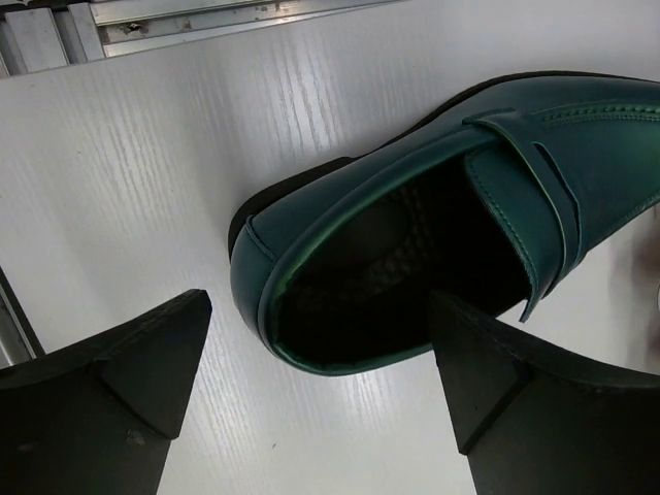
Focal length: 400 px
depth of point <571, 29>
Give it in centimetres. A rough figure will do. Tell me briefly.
From the lens, point <571, 29> is about 24 centimetres away.
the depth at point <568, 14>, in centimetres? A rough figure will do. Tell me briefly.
From where the picture was taken, point <568, 14> is about 24 centimetres away.
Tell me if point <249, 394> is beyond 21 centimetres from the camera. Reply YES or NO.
YES.
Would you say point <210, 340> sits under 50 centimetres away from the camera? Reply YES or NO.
YES.
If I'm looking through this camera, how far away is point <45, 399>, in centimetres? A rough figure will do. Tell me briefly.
In camera coordinates, point <45, 399> has a depth of 7 centimetres.
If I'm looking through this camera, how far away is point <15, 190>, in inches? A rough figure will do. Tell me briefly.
Measured from the camera, point <15, 190> is 8 inches away.
